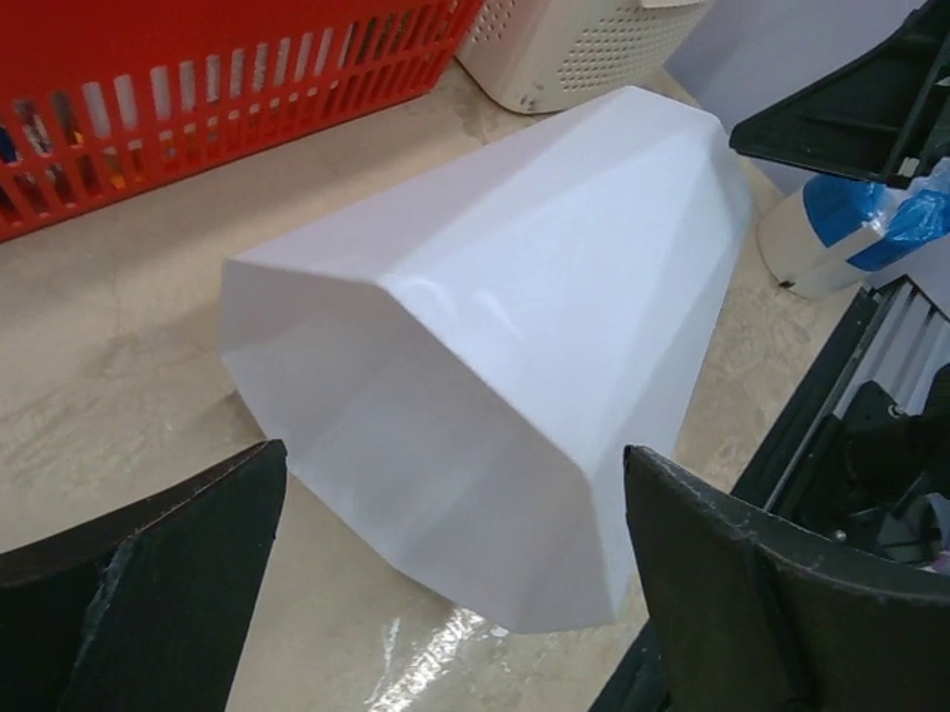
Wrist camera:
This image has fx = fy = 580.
[request] gripper pushed 28 centimetres where it points... still short of the red basket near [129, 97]? Answer in JSON.
[reply] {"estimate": false}
[request] how far ahead along the gripper direction is the large container near [542, 55]
(in centimetres) Answer in JSON.
[reply] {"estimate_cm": 42.2}
[request] For alignment with the large container near [542, 55], is a rightward move of the end effector required? Answer in JSON.
[reply] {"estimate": true}
[request] How far is the red basket laterally from where the fingertips are, in centimetres? Answer in JSON. Use signs: + is left.
[reply] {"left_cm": 17.3}
